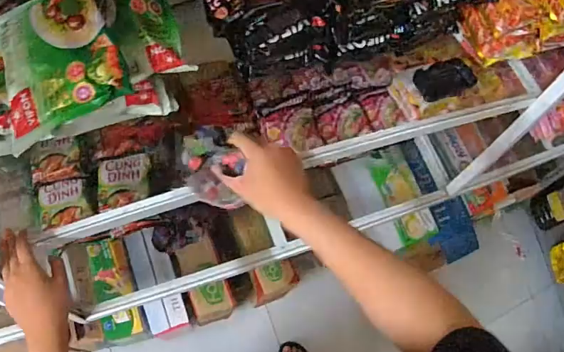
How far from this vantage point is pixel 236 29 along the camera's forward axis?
488 mm

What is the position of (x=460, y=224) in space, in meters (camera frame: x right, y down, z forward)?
(0.542, 0.129, 1.235)

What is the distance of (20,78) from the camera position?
36.5cm

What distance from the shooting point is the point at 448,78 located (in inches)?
24.31

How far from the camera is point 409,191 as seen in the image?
1233mm

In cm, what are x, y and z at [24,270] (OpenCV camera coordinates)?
(-26.9, 9.6, 39.6)

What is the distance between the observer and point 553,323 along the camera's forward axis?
142.3 cm

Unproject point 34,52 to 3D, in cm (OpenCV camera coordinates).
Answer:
(-23.3, -13.0, 36.6)

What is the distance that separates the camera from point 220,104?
843mm

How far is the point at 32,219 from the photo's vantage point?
2.470 ft

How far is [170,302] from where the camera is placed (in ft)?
3.227

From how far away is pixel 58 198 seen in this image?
2.452ft
